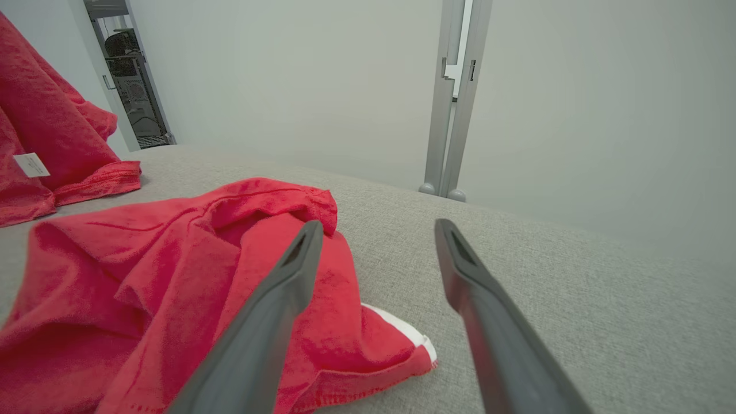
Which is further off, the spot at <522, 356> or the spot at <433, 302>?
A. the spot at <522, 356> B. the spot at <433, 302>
B
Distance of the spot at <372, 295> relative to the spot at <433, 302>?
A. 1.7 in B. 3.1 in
A
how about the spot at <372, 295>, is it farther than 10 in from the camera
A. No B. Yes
A
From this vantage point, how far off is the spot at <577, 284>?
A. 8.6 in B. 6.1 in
A
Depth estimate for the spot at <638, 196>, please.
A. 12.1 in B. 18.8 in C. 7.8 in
B
